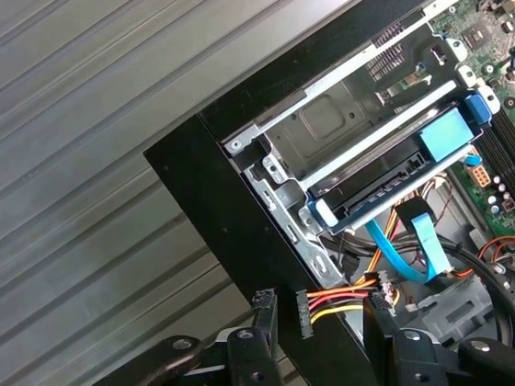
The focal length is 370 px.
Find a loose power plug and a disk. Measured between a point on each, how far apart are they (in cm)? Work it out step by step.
Loose power plug: at (303, 302), depth ≈ 17.8 cm
Disk: at (385, 180), depth ≈ 21.3 cm
Difference across the image ≈ 7.7 cm
Depth difference = 21.3 − 17.8 = 3.5 cm
Distance = √(difference across the image² + depth difference²) = √(7.7² + 3.5²) = 8.5 cm
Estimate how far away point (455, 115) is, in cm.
20.7
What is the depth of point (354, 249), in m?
0.297
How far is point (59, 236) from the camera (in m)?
0.364
